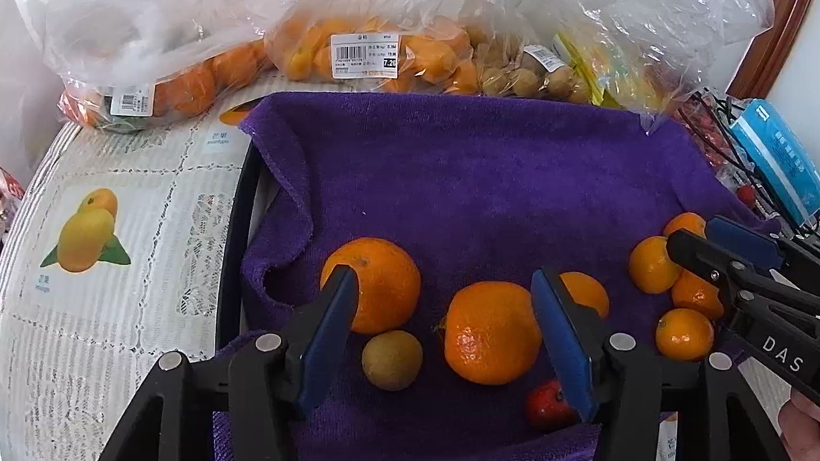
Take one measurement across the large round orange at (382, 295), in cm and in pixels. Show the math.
Actual size ≈ 4.0 cm
Endpoints: (345, 244), (403, 324)
Apparent size = √((403 − 345)² + (324 − 244)²) = 99 px
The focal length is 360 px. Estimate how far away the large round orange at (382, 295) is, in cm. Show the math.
Depth = focal length × actual size ÷ apparent size = 360 × 4.0 ÷ 99 = 14.5 cm
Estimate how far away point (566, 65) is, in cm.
29.8
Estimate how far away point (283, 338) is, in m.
0.073
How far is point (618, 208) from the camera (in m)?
0.232
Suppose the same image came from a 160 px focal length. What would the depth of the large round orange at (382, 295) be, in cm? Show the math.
Depth = focal length × actual size ÷ apparent size = 160 × 4.0 ÷ 99 = 6.5 cm
